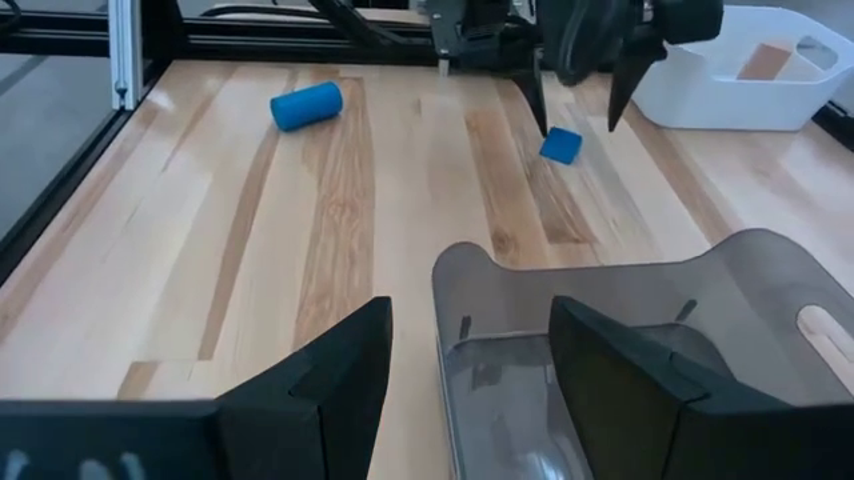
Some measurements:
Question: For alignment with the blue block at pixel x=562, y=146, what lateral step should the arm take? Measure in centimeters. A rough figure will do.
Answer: Right 11 centimeters.

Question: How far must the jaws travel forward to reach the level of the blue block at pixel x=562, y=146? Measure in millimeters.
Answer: 303 millimeters.

